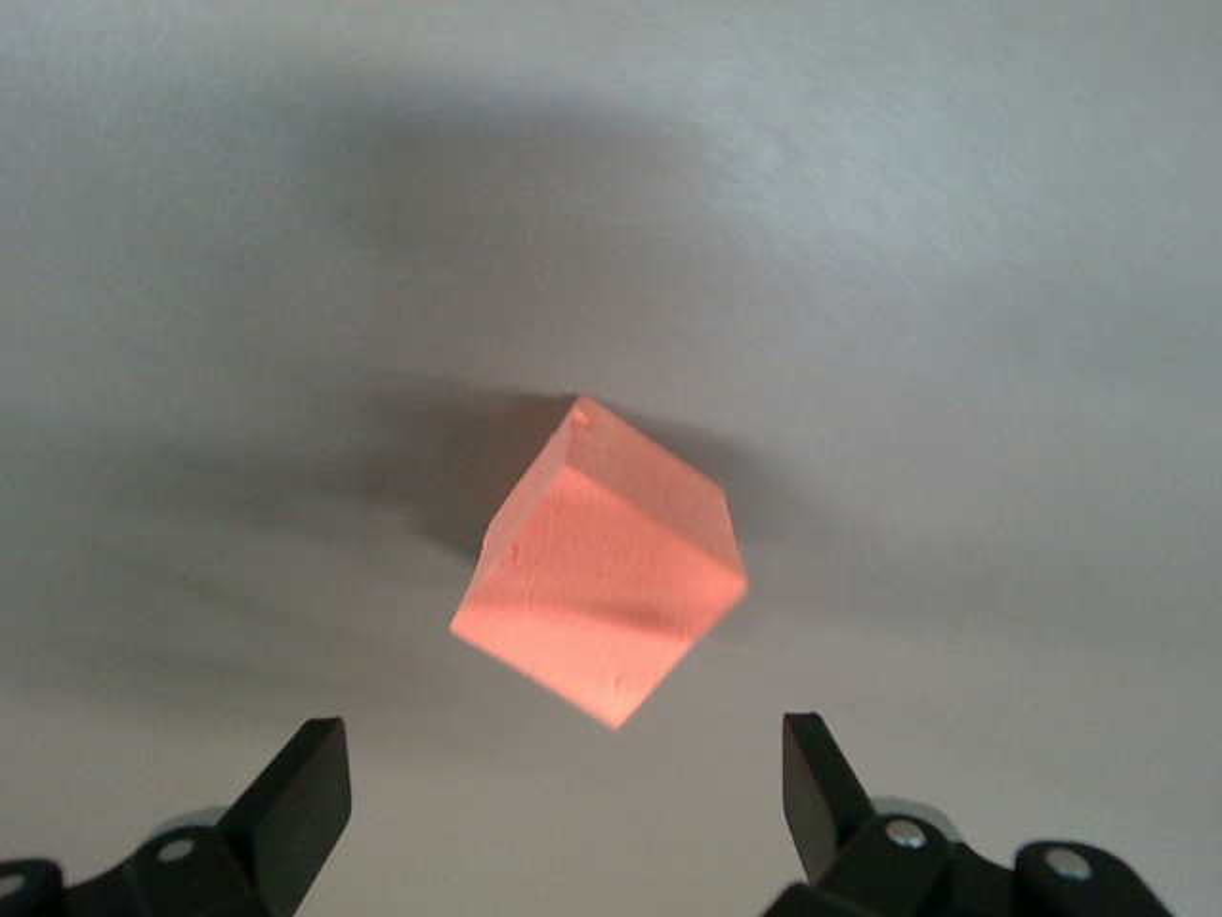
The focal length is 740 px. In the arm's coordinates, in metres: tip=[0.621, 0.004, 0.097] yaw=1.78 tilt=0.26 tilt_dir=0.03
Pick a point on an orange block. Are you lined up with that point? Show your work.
Orange block: at (608, 568)
Going straight down, the gripper lands at: (579, 642)
Error right in the picture ≈ 0.008 m
Error up in the picture ≈ 0.022 m
Picture right, in the arm's axes = (cos(yaw), sin(yaw)) = (cos(1.78), sin(1.78)) = (-0.208, 0.978)
Picture up, in the arm's axes = (-sin(yaw), cos(yaw)) = (-0.978, -0.208)
Move = error right * picture right + error up * picture up = 0.008 * (-0.208, 0.978) + 0.022 * (-0.978, -0.208) = (-0.023, 0.003) m
Goal = tip + move = (0.621, 0.004) + (-0.023, 0.003) = (0.598, 0.007) m
Distance to move = sqrt((-0.023)^2 + 0.003^2) = 0.023 m
Lined up (within 0.02 m)? 0.023 >= 0.02, so no
